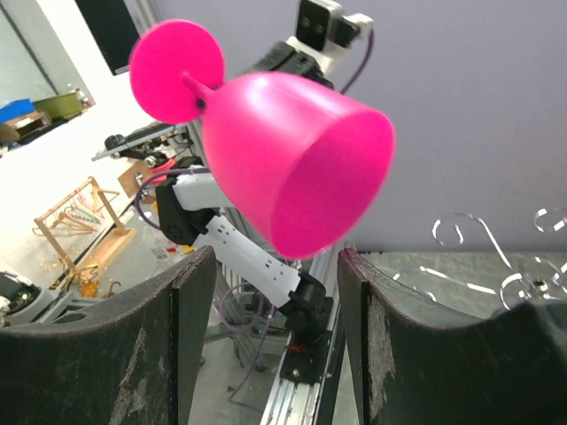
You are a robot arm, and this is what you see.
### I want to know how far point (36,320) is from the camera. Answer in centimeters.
About 91.1 centimeters.

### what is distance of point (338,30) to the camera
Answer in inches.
About 13.1 inches.

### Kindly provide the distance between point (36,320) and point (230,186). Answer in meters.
About 1.027 meters.

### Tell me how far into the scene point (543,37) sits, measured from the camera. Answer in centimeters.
About 55.1 centimeters.

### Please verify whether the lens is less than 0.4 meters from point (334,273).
No.

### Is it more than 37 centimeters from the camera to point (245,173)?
No.

